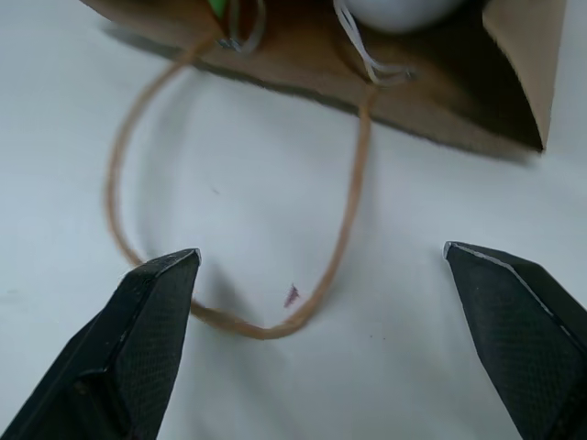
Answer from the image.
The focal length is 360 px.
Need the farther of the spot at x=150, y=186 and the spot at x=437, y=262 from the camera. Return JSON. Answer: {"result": "spot at x=150, y=186"}
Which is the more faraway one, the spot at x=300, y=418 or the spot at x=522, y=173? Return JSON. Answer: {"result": "spot at x=522, y=173"}
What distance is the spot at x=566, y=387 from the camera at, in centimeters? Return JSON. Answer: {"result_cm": 6.0}
